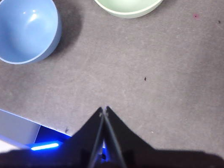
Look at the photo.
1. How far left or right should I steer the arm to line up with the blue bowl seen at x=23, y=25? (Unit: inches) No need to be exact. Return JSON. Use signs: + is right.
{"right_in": -6}
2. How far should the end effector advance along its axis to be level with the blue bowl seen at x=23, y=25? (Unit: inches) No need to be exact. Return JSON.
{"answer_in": 11}
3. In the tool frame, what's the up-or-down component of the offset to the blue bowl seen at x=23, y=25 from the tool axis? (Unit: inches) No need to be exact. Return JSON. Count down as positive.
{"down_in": -1}
